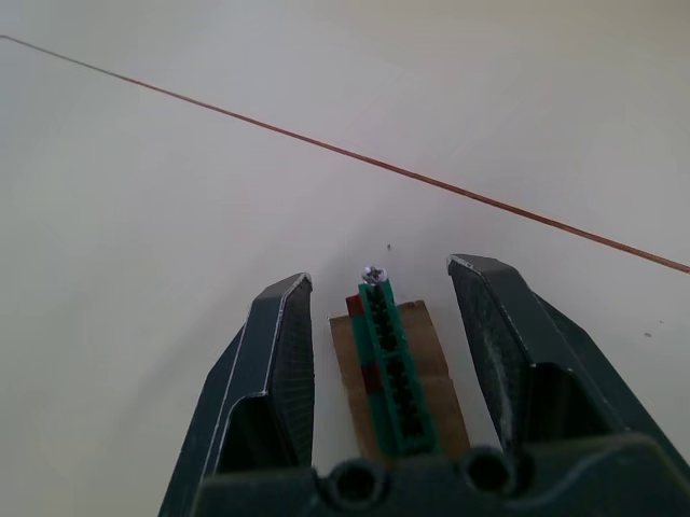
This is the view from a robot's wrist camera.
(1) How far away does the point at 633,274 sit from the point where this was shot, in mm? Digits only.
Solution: 121
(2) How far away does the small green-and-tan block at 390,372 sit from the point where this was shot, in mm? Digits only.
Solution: 95
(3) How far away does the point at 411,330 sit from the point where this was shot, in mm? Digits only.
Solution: 111
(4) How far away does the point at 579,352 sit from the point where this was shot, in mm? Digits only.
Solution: 64
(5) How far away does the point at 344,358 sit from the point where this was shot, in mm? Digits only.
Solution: 108
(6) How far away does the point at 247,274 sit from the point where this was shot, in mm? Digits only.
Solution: 131
